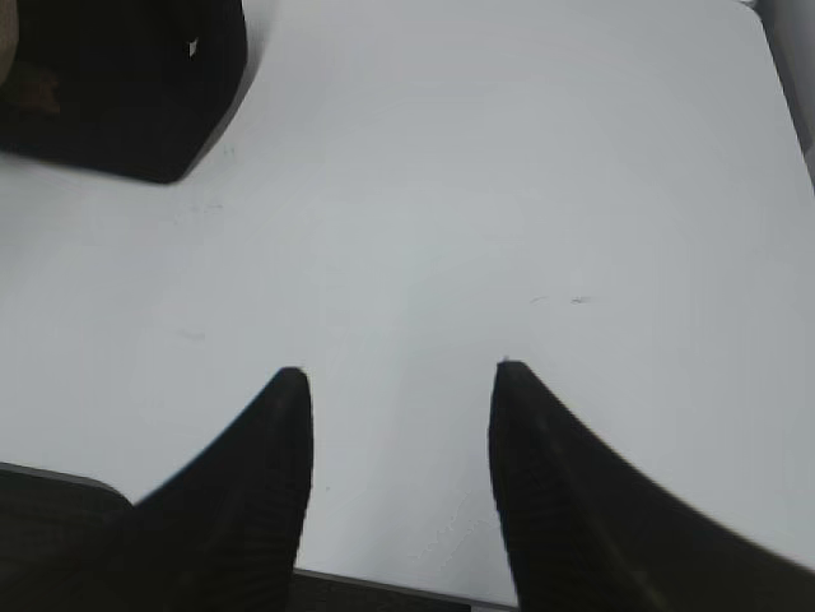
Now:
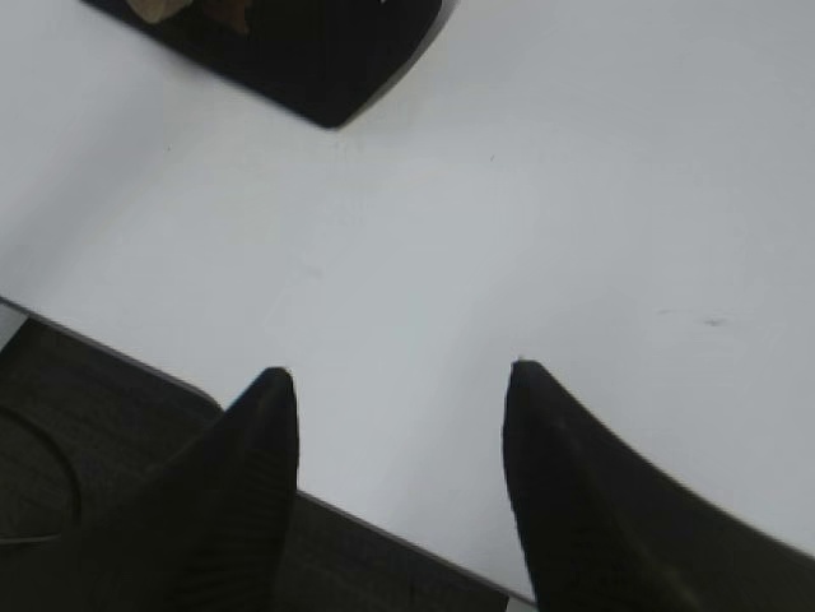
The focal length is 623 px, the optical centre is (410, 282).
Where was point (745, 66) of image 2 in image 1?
[556, 101]
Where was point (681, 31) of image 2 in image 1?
[497, 80]
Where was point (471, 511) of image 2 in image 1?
[402, 551]
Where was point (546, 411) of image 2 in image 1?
on the gripper
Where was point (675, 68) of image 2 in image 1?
[499, 111]
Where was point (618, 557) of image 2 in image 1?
on the gripper
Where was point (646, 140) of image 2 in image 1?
[488, 176]
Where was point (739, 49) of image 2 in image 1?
[548, 87]
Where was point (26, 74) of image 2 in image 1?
out of view
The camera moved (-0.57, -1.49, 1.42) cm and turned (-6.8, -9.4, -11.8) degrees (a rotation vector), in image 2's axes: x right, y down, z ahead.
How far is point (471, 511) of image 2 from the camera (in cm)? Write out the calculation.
In image 1: (402, 551)
Lens distortion: small
With the camera's turn undone = (402, 551) rotated by (6.8, 9.4, 11.8) degrees = (457, 472)
Parallax in y = 472 − 511 = -39 px
Pixels from centre = 472 − 282 = 190 px
Depth = (focal length × move down − pixels from centre × move ahead) / parallax = (623 × (-1.49) − 190 × 1.42) / (-39) = (-928.27 − 269.8) / (-39) = -1198.07 / (-39) = 30.7 cm
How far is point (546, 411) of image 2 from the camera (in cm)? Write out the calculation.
In image 1: it moves with the camera, so can't triangulate
Depth ≈ 9.8 cm
